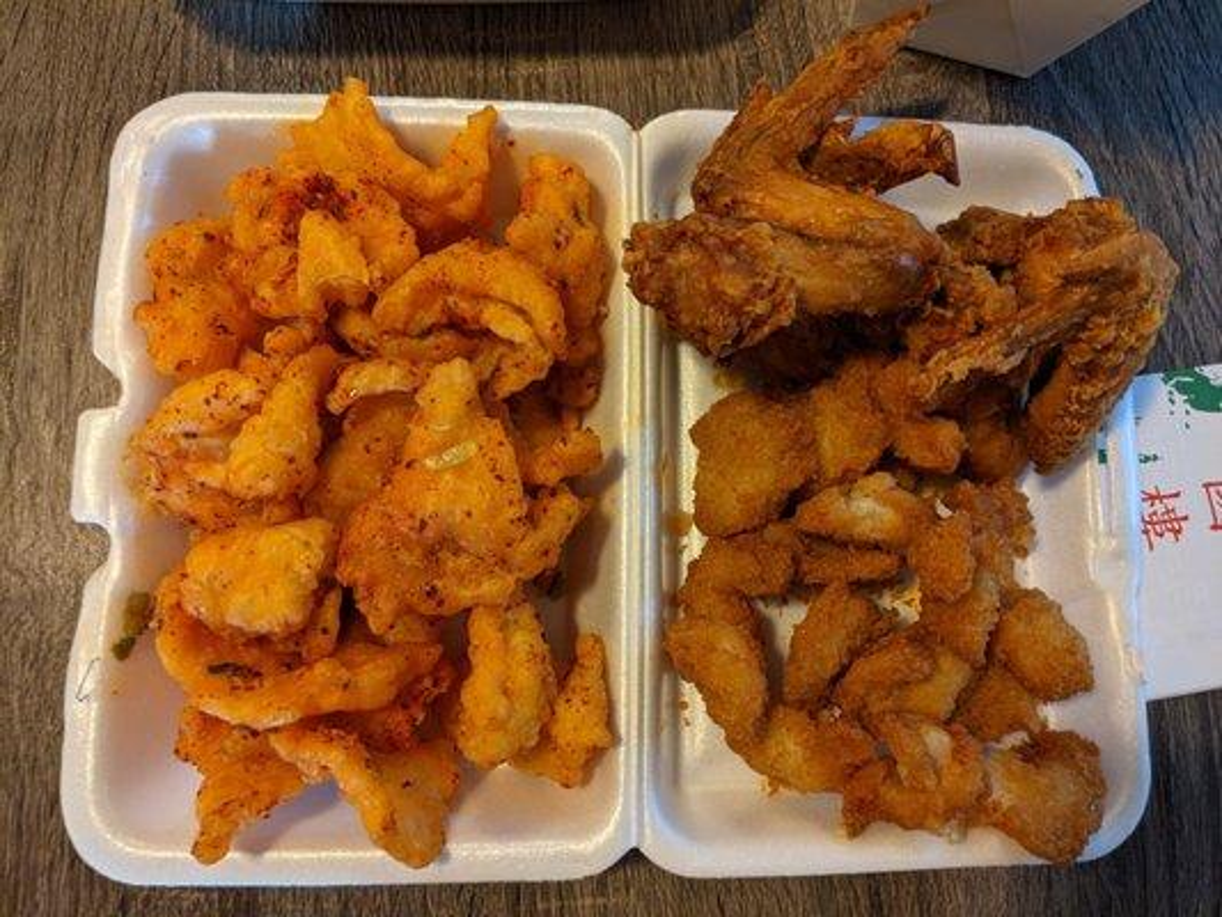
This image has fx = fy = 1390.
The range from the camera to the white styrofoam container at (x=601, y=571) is 42 cm.
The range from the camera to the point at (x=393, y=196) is 40 cm.
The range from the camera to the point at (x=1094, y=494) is 43 cm.
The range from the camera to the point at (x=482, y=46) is 49 cm.
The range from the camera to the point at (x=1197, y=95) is 51 cm.
